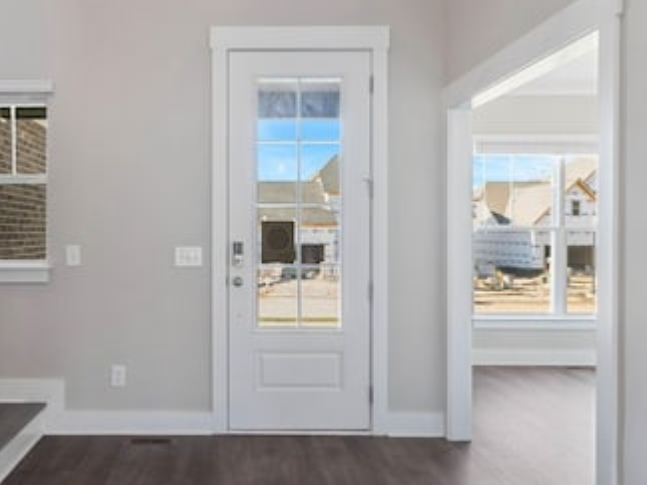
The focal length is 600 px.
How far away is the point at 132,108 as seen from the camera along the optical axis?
3.58 m

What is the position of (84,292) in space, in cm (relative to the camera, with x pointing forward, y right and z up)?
(355, -149, -31)

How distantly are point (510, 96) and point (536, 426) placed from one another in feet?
10.9

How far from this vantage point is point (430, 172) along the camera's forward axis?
3.89 meters

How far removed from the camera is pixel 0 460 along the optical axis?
9.25ft

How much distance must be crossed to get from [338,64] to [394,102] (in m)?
0.42

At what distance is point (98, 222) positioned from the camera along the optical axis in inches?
140

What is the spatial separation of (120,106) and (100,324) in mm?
1357

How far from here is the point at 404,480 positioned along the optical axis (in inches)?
126

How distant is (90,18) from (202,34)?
70 cm

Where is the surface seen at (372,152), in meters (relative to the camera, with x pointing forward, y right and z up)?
(3.81, 0.27, 0.55)

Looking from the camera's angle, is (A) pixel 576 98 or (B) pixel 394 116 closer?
(B) pixel 394 116

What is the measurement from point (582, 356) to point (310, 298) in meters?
3.55

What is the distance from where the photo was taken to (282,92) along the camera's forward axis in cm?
374

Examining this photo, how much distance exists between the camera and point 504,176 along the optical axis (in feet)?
21.0

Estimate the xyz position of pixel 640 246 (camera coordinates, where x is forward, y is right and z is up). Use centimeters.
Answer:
(217, 99, -1)

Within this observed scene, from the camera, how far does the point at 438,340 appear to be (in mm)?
3894

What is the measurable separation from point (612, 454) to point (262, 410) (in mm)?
2001

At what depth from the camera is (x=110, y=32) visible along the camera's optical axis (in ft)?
11.6

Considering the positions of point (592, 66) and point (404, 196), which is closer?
point (404, 196)

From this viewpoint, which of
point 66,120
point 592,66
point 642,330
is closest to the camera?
point 642,330

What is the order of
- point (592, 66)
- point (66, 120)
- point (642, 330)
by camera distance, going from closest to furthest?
point (642, 330), point (66, 120), point (592, 66)
